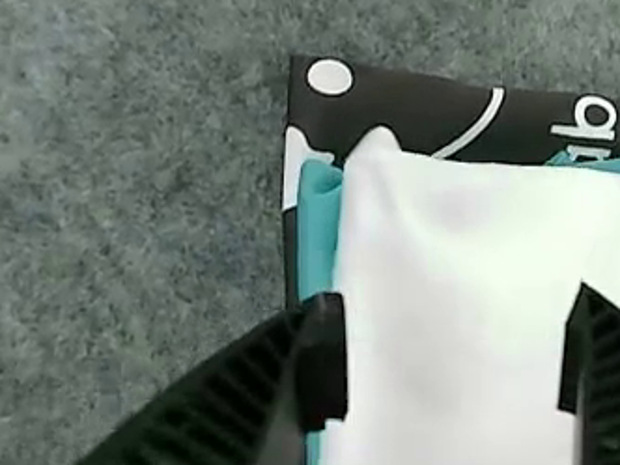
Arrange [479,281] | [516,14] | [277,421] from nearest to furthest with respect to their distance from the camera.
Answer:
[277,421] < [479,281] < [516,14]

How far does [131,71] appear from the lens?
0.22 meters

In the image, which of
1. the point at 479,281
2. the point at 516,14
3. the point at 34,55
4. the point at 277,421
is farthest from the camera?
the point at 516,14

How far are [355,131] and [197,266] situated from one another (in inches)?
2.12

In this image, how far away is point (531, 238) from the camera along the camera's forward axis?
190 mm

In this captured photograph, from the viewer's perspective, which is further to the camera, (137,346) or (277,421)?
(137,346)

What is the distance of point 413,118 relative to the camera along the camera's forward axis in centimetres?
22.1

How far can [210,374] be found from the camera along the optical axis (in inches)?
4.29

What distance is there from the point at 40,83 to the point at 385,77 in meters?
0.09

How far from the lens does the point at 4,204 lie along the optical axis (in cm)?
21.3

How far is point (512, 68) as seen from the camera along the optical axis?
0.830 feet

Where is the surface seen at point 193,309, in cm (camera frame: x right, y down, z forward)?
(-3.0, 1.9, 22.2)

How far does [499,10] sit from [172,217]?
11.8 centimetres

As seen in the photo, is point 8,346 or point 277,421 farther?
point 8,346

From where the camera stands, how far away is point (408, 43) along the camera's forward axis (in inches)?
9.66

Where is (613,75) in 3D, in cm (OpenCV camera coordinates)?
(9.7, -5.0, 26.2)

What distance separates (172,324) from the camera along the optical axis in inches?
8.68

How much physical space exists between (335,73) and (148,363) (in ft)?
0.29

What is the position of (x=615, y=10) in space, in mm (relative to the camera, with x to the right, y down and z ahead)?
(99, -72, 266)

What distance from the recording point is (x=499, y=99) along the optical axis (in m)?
0.23

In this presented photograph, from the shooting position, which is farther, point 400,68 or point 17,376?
point 400,68

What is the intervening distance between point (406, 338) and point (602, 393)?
0.09 m

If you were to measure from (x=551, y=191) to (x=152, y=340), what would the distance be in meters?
0.10
